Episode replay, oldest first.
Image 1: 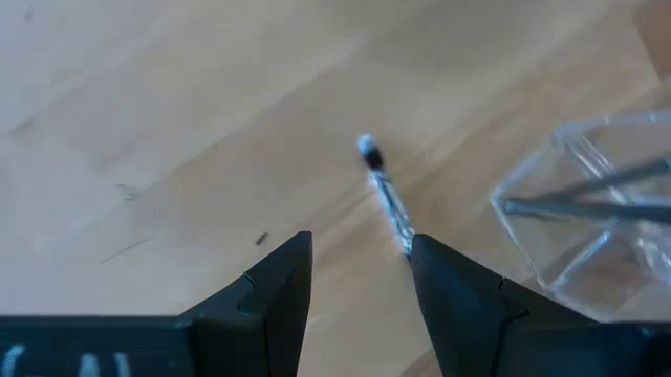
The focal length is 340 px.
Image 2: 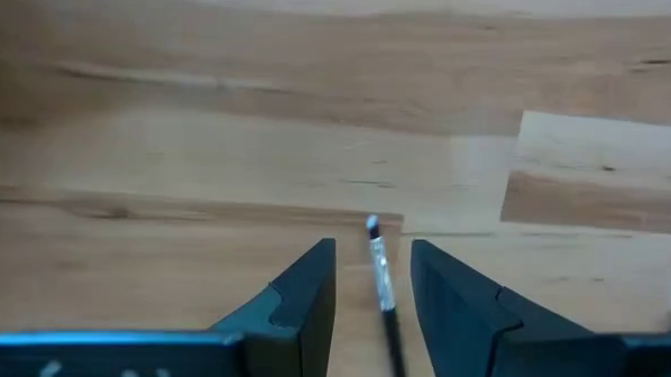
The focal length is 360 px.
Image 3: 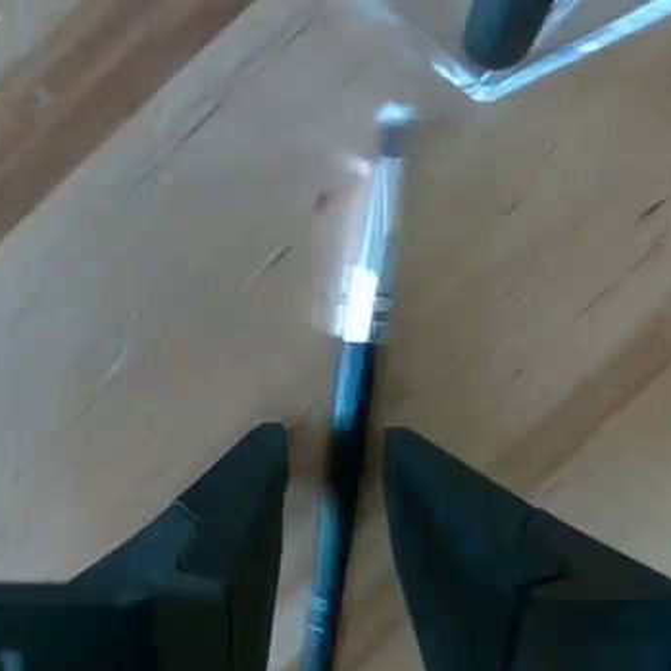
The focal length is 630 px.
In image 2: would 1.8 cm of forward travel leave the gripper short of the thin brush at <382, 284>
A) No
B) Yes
B
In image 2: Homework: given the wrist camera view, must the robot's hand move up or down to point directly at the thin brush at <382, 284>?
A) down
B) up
A
